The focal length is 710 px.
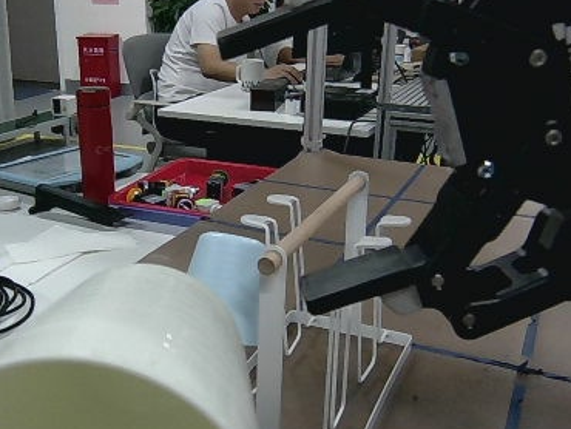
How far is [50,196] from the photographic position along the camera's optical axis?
4.257ft

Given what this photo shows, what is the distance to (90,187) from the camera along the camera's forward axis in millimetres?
1340

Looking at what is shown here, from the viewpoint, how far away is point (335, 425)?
606mm

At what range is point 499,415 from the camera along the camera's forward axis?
2.090 ft

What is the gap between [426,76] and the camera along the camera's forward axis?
0.733ft

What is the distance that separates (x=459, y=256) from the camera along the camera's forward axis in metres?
0.237

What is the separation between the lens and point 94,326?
0.154m

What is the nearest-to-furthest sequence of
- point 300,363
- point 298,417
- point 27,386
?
point 27,386 < point 298,417 < point 300,363

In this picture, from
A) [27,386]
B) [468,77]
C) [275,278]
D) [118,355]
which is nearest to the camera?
[118,355]

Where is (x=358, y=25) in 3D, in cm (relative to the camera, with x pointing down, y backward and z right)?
(-5.4, -20.9, 2.1)

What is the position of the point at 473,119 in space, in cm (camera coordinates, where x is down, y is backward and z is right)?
(-2.8, -22.1, 5.6)

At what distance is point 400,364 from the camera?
2.297 feet

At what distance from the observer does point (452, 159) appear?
0.230 m

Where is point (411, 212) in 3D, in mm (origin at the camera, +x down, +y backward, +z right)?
(-3, -1125, 192)

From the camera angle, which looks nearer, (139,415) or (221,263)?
(139,415)

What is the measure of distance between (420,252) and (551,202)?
43 millimetres

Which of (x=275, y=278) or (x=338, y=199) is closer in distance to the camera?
(x=275, y=278)

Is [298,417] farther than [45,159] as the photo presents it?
No

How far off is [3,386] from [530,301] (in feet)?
0.553

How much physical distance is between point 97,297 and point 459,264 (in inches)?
4.75

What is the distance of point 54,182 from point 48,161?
16.7 cm

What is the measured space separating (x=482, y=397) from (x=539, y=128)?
0.492 meters

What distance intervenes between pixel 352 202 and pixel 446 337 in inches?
7.73
